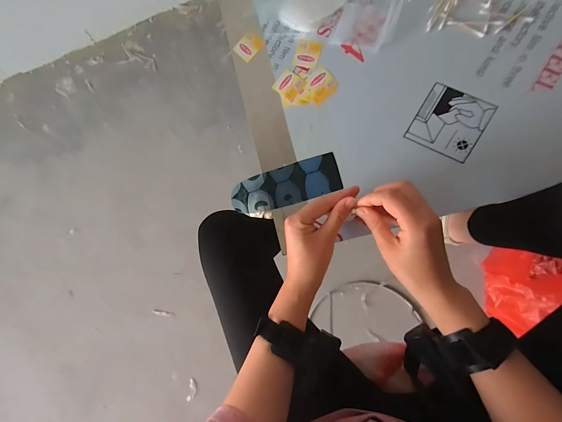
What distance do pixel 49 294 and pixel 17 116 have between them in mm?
710

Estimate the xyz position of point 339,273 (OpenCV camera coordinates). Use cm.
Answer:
(17.8, 19.0, 83.8)

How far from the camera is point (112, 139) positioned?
998 millimetres

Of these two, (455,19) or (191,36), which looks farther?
(191,36)

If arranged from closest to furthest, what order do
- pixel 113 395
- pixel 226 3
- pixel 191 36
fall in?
pixel 226 3
pixel 113 395
pixel 191 36

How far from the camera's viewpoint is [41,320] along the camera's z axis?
1039mm

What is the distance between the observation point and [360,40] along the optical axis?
1.380 feet

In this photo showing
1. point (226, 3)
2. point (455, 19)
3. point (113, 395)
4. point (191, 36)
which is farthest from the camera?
point (191, 36)

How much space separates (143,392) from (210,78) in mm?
1110

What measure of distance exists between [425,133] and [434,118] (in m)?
0.026

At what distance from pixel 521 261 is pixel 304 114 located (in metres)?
0.594

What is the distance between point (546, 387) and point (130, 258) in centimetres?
107.2

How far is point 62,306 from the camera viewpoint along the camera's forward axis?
3.324 feet

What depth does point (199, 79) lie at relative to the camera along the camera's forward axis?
1010 millimetres

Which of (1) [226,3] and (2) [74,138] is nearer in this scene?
(1) [226,3]

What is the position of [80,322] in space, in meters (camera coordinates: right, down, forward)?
(-0.727, 0.406, 0.994)

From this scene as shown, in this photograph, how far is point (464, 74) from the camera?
39.7cm

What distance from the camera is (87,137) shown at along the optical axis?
1.030 metres

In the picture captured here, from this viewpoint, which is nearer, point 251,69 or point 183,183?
point 251,69

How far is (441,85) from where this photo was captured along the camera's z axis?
39.9 cm

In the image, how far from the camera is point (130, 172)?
0.991 meters

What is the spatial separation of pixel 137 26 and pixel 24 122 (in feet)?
1.921

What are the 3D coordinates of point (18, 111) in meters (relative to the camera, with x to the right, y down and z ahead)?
(-1.036, -0.393, 1.082)
